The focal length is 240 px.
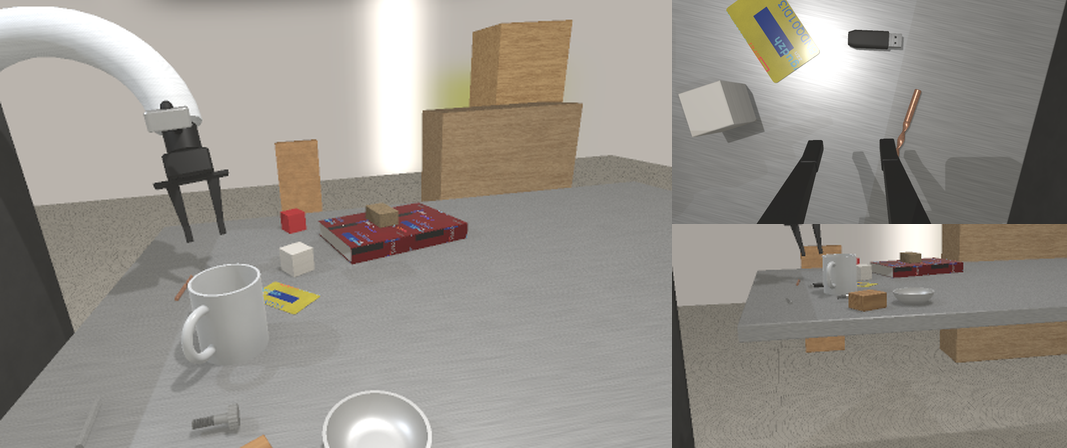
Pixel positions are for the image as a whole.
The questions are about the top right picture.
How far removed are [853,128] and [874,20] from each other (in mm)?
104

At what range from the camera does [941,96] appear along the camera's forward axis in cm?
22.3

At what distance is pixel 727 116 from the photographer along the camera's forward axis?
0.640 ft

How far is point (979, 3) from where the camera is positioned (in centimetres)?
21.8

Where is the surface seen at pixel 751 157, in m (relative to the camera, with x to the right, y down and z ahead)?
(-0.116, 0.045, 0.234)

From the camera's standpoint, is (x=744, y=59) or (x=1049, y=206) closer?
(x=744, y=59)

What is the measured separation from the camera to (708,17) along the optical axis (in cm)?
23.1

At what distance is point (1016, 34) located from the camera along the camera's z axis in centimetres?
21.8

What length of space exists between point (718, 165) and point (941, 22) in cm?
25.5

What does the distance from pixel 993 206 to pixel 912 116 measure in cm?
11.2

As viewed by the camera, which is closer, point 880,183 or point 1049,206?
point 880,183

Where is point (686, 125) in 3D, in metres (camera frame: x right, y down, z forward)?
(-0.181, 0.013, 0.236)

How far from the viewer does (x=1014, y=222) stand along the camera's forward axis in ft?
1.96

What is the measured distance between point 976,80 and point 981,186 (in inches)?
3.88

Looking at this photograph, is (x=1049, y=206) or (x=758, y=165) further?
(x=1049, y=206)

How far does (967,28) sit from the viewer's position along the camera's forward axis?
220 mm

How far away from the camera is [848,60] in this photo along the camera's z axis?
0.23 meters
